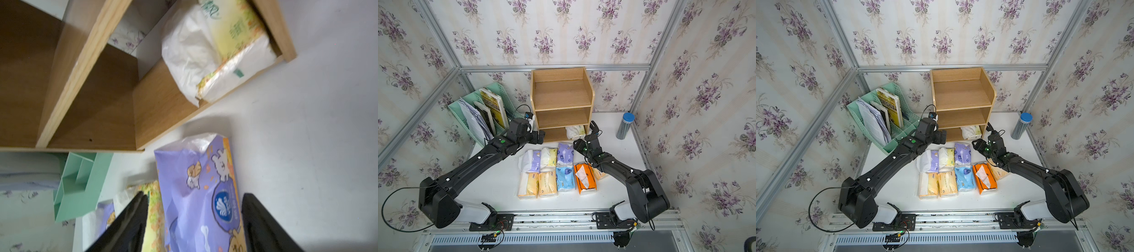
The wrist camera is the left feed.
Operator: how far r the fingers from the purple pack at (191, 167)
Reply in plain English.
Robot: My estimate: 83 millimetres.
